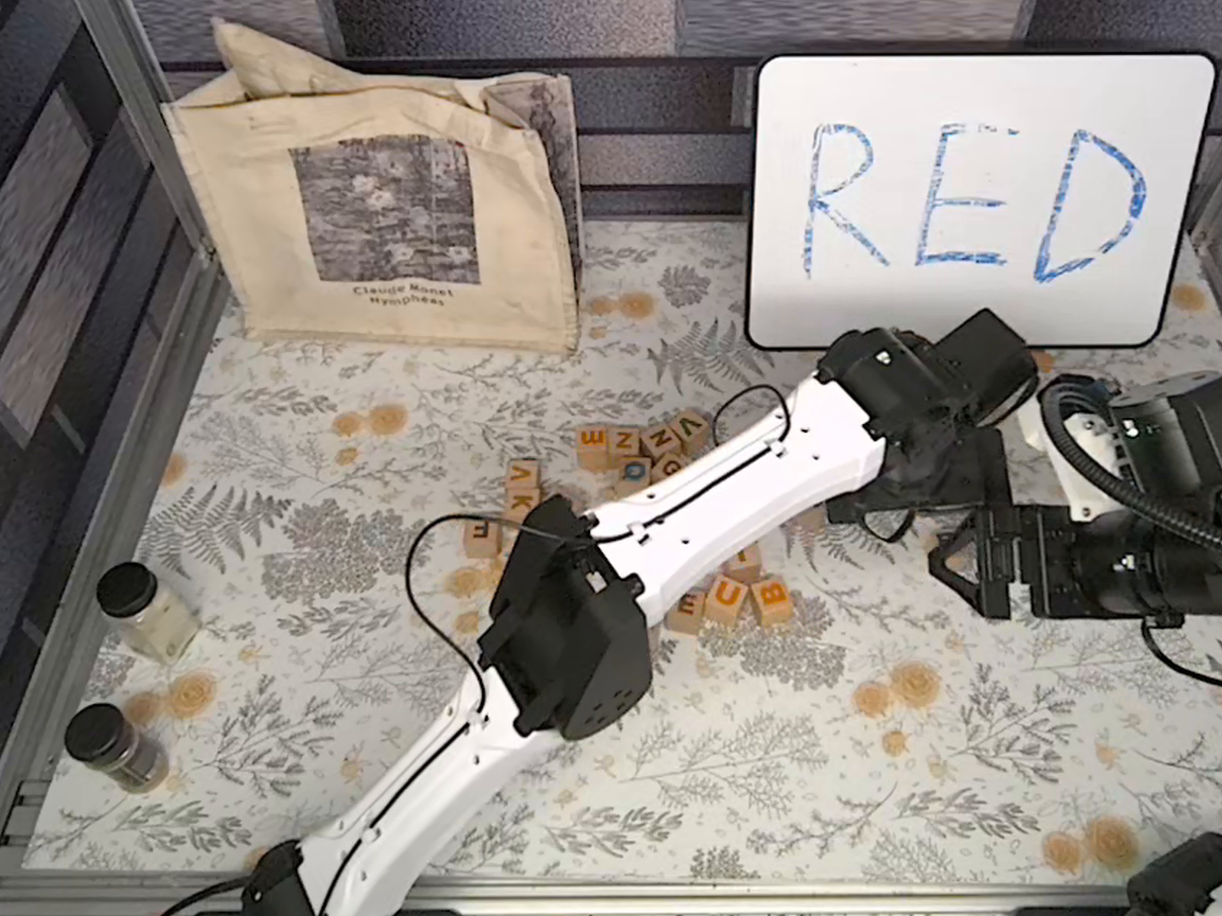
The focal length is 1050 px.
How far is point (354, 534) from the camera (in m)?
0.983
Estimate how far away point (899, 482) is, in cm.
73.8
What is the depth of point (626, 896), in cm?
80.3
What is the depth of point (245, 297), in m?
1.095
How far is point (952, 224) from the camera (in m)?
0.997
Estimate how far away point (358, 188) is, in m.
0.999
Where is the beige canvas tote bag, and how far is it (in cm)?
(333, 199), 100.8 cm
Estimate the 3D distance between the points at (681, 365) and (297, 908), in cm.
60.9
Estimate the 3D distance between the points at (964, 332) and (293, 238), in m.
0.657
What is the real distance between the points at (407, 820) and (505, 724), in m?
0.093
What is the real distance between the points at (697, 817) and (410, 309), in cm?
57.1
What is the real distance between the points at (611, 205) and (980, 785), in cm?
73.9
